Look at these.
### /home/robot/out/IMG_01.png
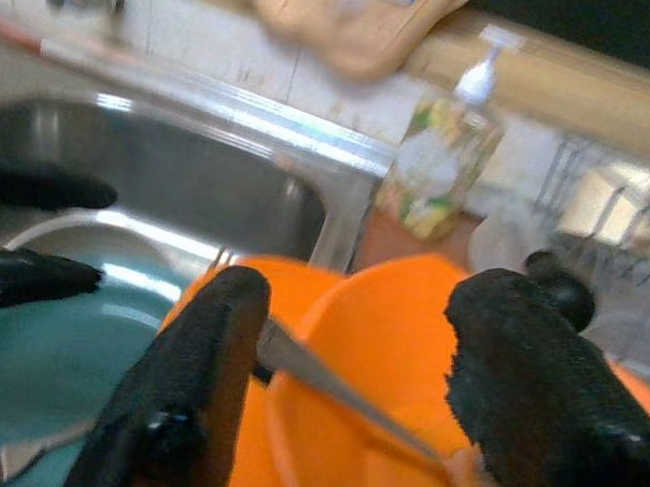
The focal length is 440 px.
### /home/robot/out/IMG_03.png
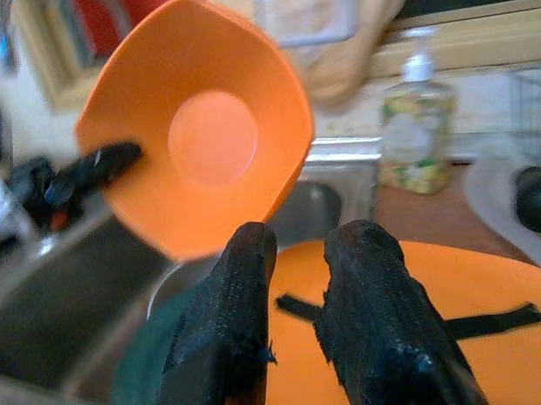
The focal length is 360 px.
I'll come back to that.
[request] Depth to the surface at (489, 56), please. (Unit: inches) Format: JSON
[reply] {"estimate_in": 18}
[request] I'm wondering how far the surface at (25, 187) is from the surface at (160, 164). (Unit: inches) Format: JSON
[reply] {"estimate_in": 4}
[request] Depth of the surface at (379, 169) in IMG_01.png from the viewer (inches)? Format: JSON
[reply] {"estimate_in": 20}
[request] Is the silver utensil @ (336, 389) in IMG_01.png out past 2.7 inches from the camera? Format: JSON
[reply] {"estimate": true}
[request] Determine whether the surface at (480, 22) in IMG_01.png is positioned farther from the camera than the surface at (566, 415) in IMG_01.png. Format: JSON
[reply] {"estimate": true}
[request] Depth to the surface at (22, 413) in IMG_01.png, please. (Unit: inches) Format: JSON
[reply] {"estimate_in": 12}
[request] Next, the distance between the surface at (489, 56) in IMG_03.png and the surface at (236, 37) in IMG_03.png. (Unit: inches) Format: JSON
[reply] {"estimate_in": 15}
